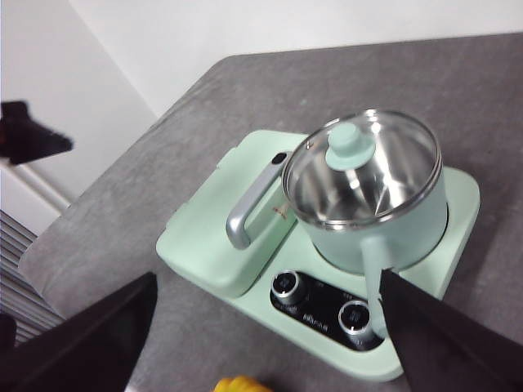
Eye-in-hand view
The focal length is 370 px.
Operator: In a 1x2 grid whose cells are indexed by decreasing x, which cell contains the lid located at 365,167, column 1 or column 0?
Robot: Column 0.
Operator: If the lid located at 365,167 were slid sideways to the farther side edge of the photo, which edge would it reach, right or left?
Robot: Left.
